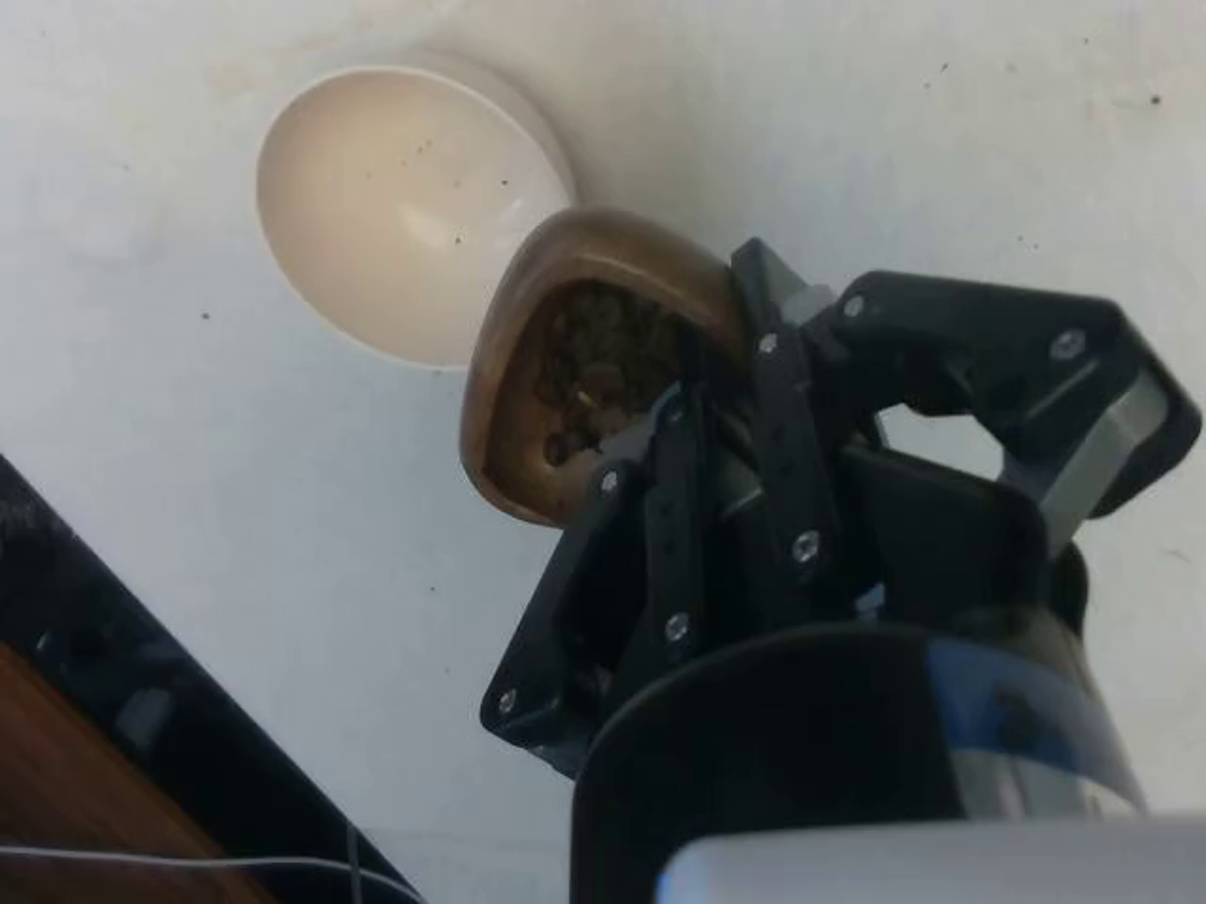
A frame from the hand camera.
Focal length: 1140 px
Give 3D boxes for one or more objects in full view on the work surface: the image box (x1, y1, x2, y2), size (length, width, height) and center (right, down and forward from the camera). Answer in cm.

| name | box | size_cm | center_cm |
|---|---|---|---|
| white bowl | [256, 56, 573, 367] | [11.7, 9.6, 5.7] | [-6.8, -9.9, 42.2] |

